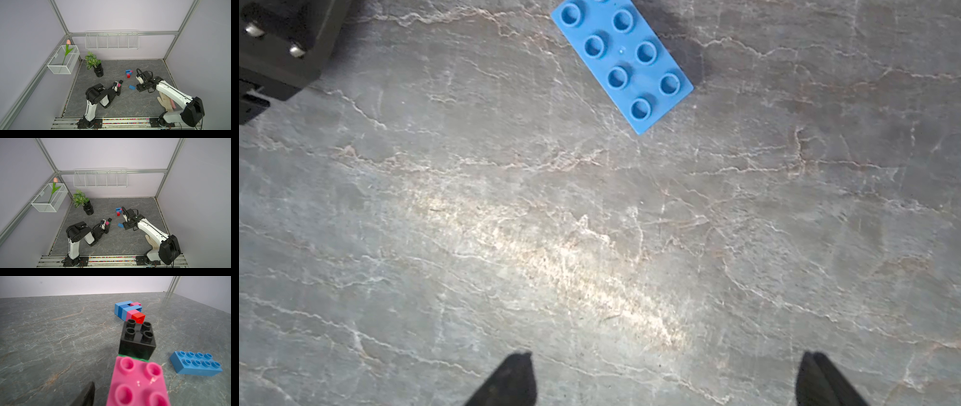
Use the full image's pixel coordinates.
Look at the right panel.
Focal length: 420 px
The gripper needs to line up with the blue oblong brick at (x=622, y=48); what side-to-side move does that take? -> left: 0.7 in
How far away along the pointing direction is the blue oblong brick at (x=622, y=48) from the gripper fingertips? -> 4.7 in
